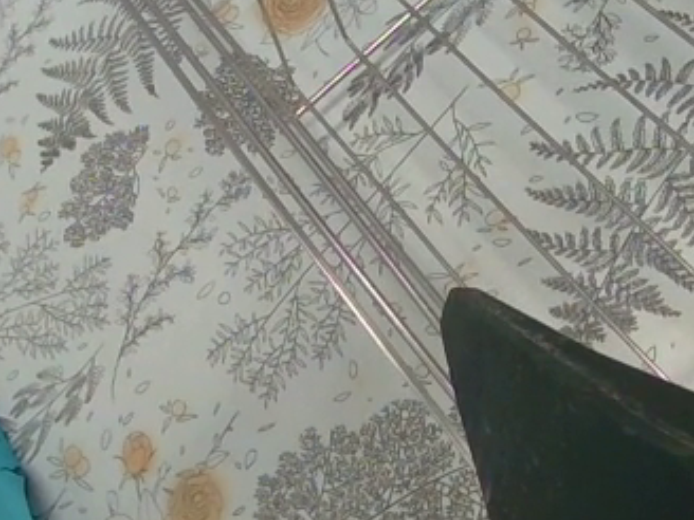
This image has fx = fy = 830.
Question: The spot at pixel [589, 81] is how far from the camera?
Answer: about 0.35 m

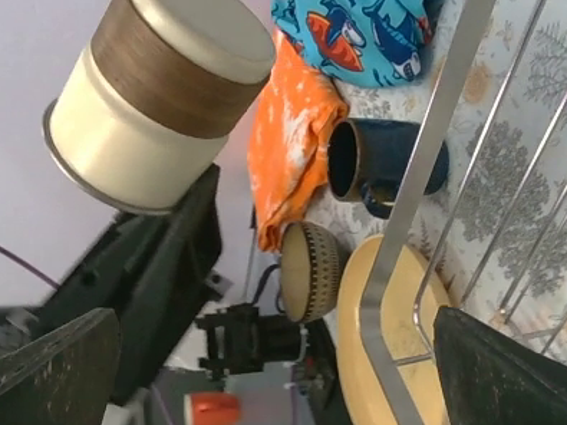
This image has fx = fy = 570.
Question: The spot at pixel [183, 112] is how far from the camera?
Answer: about 0.22 m

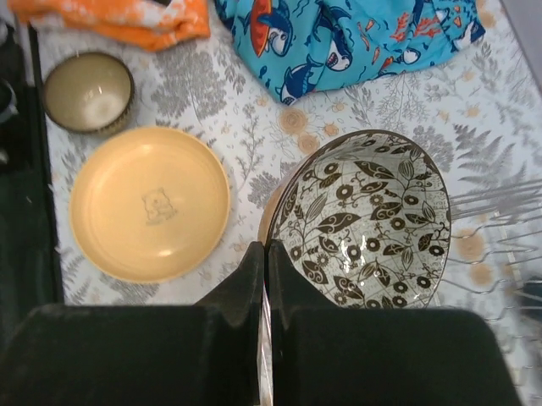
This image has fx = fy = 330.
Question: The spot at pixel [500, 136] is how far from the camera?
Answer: about 0.47 m

